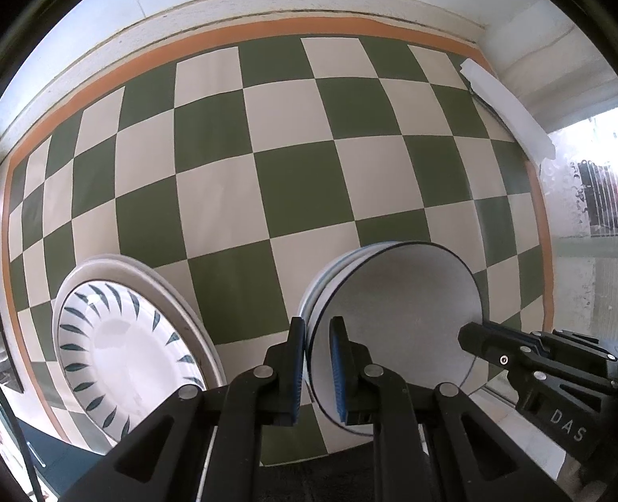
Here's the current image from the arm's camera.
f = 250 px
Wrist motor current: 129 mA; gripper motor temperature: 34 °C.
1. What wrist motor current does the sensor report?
The reported wrist motor current is 129 mA.
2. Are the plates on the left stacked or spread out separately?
The plates on the left are stacked on top of one another.
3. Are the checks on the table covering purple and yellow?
No, they are dark green and cream.
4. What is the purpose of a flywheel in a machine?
A flywheel stores rotational energy and helps to keep the speed of a machine steady.
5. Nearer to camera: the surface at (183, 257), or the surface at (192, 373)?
the surface at (192, 373)
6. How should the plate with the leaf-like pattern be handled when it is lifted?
It should be gripped gently but securely at the rim and kept level, so that it does not slip or chip.
